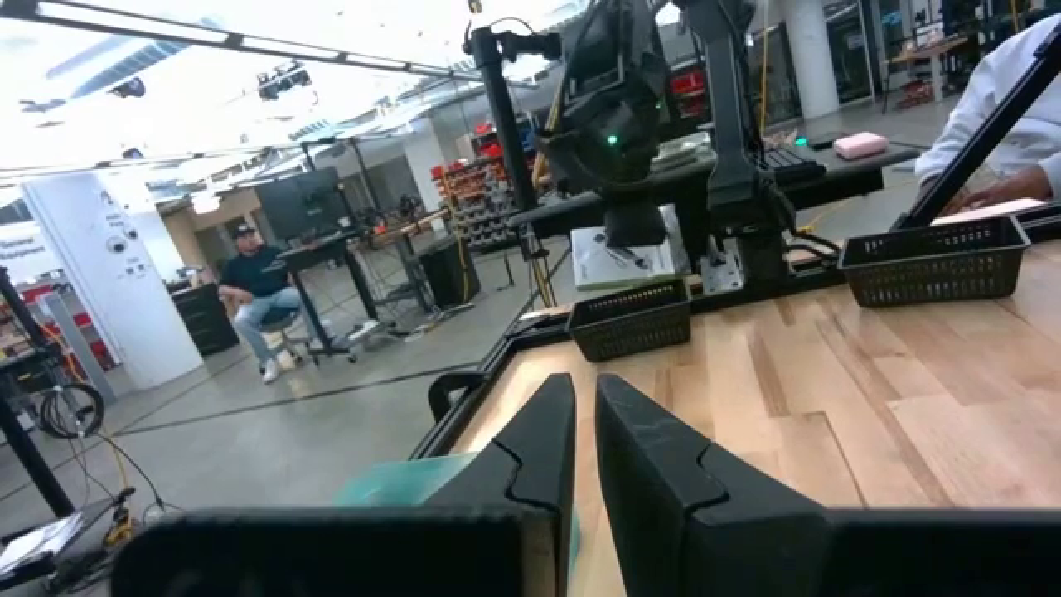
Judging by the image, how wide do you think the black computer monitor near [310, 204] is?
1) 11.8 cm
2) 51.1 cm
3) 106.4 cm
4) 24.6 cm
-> 2)
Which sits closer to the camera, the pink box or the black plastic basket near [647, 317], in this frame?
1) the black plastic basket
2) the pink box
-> 1)
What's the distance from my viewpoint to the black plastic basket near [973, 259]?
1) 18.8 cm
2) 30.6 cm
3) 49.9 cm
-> 3)
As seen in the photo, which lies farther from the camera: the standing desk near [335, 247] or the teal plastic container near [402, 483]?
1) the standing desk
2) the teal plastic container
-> 1)
